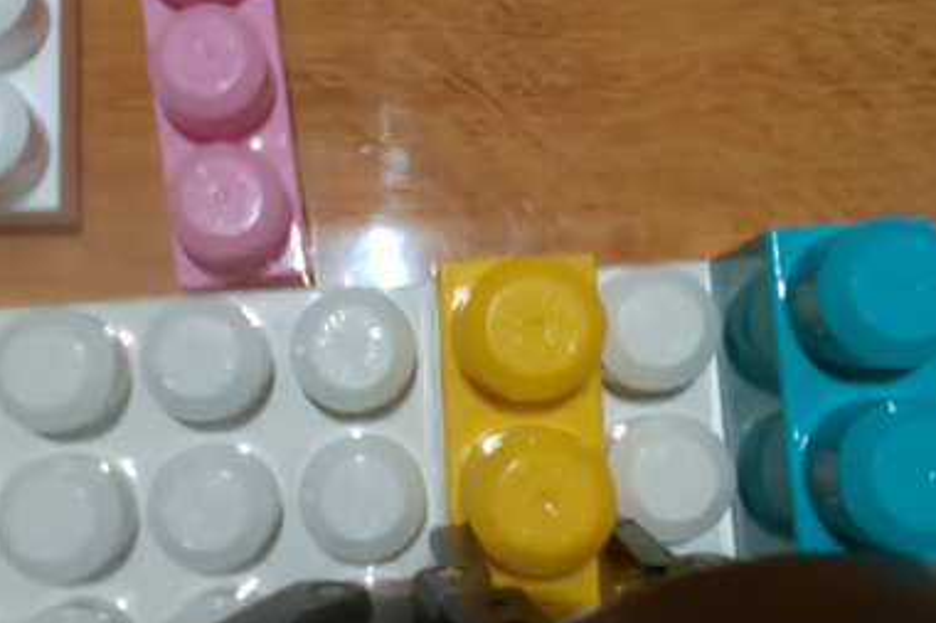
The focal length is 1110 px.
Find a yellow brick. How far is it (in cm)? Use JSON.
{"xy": [523, 323], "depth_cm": 19.3}
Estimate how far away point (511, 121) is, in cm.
27.6
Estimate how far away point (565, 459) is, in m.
0.187
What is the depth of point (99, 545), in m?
0.231
